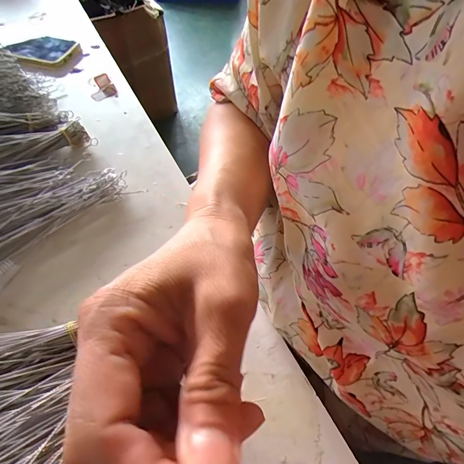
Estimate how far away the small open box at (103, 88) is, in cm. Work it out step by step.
Endpoints: (102, 73), (102, 100)
Actual span ≈ 4.1 cm
Span in pixels = 100 − 73 = 27 px
Focal length ≈ 330 px
Distance from the camera = focal length × actual span ÷ span in pixels = 330 × 4.1 ÷ 27 = 50.1 cm
